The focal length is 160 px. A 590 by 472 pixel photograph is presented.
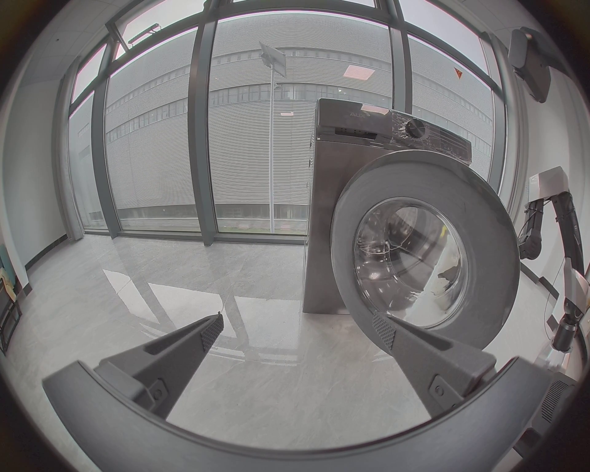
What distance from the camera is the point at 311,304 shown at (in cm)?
67.5

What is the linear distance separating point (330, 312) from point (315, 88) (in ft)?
4.544

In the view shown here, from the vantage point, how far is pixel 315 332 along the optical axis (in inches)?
24.78

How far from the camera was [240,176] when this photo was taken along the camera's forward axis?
1165 millimetres

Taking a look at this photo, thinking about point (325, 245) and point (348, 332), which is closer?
point (325, 245)

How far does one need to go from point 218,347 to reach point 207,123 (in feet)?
4.699

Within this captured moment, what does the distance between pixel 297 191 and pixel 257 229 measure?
18.51 inches

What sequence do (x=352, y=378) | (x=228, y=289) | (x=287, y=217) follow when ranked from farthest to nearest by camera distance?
(x=287, y=217) → (x=228, y=289) → (x=352, y=378)

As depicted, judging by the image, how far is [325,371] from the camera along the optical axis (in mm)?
475

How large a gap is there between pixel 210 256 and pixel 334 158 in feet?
3.609

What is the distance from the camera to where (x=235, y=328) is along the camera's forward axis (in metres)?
0.627

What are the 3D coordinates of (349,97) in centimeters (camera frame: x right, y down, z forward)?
(38.3, -97.4, 87.0)

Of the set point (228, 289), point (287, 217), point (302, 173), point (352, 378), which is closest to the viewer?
point (352, 378)

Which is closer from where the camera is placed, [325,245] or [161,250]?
[325,245]

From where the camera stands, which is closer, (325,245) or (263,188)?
(325,245)

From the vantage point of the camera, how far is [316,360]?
1.692ft

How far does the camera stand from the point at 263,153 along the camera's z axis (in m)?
1.084

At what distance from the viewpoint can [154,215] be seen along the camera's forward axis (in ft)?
4.215

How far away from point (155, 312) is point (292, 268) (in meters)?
0.848

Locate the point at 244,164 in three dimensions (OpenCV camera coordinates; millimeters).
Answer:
(-377, -542, 1122)

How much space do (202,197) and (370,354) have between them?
1.410m

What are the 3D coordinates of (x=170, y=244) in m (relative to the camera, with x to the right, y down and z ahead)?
(-1.142, 0.082, 1.246)

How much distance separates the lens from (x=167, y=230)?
135.9 cm
